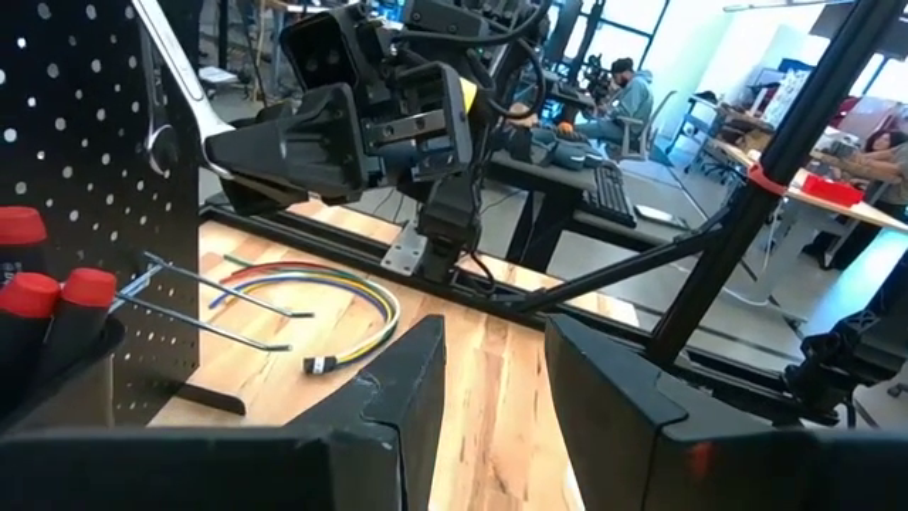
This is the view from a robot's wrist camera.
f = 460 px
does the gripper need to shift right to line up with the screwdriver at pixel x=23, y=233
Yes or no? no
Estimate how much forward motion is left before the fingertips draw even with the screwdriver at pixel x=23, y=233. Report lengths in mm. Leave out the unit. 51
